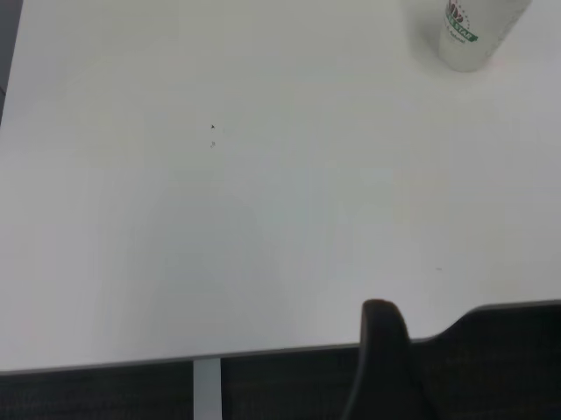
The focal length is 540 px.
The camera is separated from the surface at <472, 183> by 534 mm.
Along the optical axis, the surface at <192, 378> is offset behind the surface at <464, 101> by 700 mm.
The distance between the lens and the surface at <452, 283> is 490 mm.
Looking through the camera, the surface at <207, 385> is about 1258 mm away.
Looking through the camera, the surface at <512, 241> is about 508 mm away.
Looking through the camera, the surface at <199, 131> is about 554 mm away.
